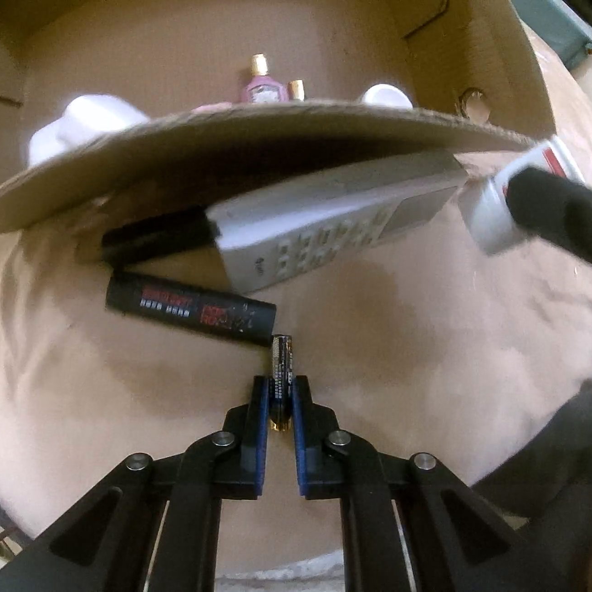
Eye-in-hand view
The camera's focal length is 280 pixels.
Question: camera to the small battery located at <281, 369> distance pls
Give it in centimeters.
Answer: About 11.5 cm.

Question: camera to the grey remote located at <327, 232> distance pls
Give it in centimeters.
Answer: About 9.8 cm.

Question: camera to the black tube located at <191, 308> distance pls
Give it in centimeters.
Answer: About 11.3 cm.

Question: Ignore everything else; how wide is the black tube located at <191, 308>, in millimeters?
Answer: About 19 mm.

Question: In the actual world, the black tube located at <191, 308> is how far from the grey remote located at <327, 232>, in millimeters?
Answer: About 63 mm.

